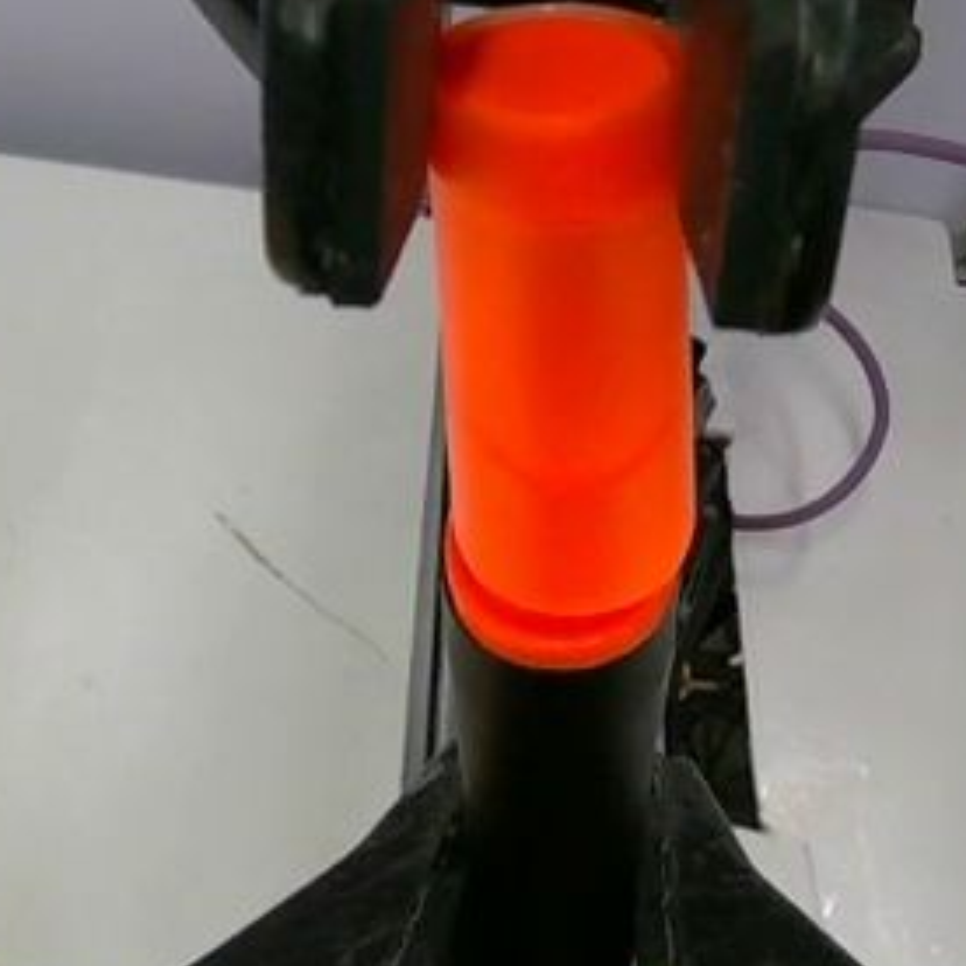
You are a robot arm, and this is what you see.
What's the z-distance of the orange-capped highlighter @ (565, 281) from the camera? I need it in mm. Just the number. 74
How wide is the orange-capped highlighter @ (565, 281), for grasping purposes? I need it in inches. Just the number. 0.6
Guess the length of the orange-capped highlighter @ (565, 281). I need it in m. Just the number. 0.040
